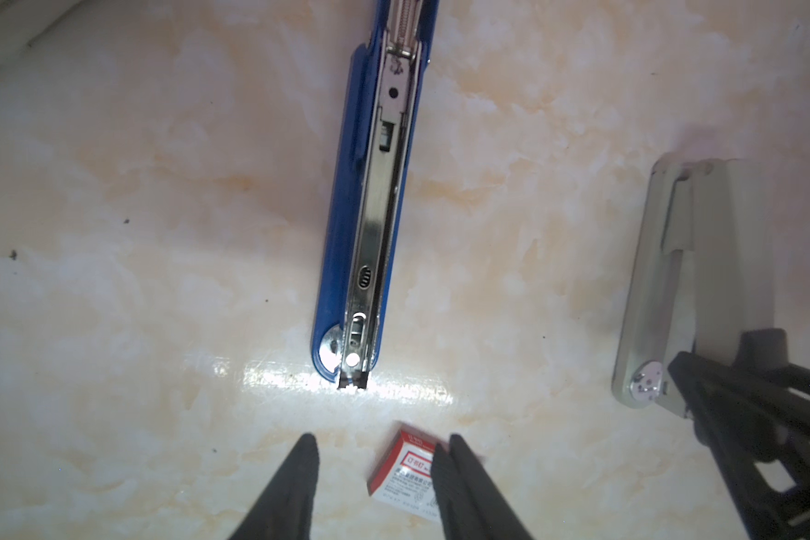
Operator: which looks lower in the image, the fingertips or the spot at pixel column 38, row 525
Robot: the spot at pixel column 38, row 525
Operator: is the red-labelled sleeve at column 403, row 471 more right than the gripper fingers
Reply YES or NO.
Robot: YES
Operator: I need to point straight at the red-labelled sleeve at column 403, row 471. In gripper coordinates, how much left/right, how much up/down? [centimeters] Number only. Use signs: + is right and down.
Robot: [1.6, 9.1]
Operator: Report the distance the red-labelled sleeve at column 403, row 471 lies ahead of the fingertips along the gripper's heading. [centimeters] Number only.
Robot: 5.4
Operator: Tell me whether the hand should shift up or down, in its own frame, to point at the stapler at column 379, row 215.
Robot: up
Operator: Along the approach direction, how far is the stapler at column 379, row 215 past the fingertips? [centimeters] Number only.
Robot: 6.8
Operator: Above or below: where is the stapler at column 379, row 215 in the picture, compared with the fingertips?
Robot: above
